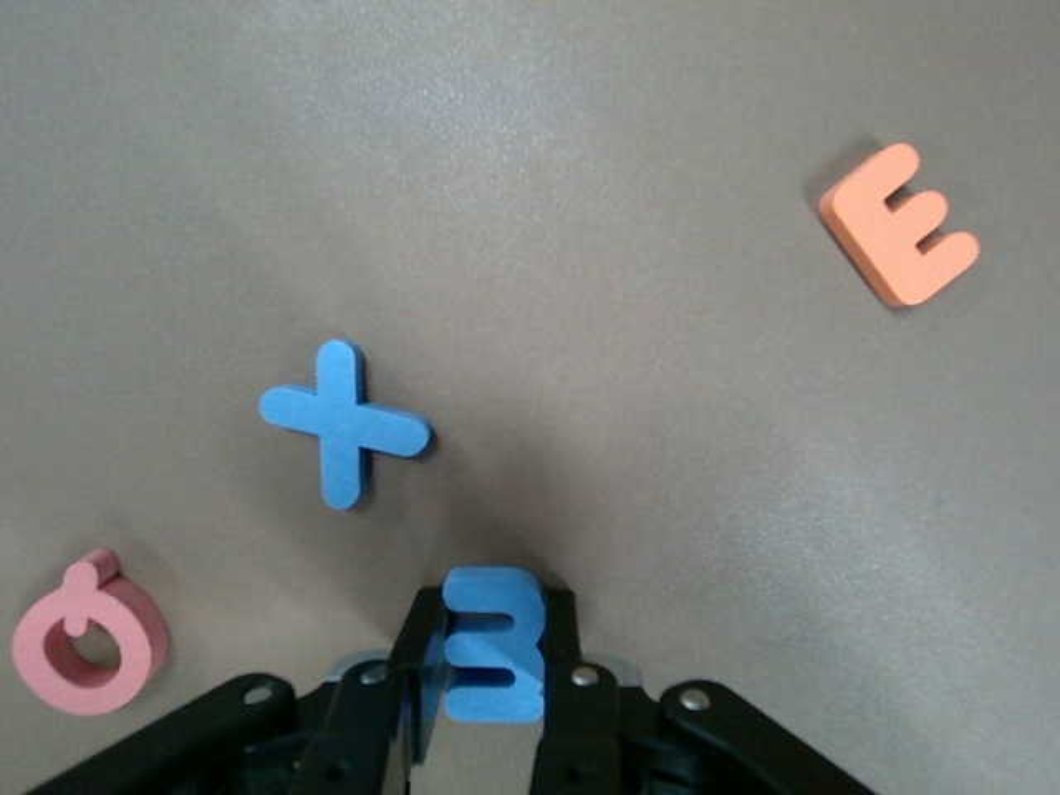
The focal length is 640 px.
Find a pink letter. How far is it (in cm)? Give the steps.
Position in the image: (88, 633)
Edges: (39, 698), (142, 590)
Apparent size = √((142 - 39)² + (698 - 590)²) = 149 px
True size ≈ 3.5 cm
Distance = focal length × true size / apparent size = 640 × 3.5 / 149 = 15.0 cm
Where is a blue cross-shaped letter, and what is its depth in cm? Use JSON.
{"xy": [342, 423], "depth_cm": 14.3}
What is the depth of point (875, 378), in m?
0.150
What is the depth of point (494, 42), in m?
0.138
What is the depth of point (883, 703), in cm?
16.2
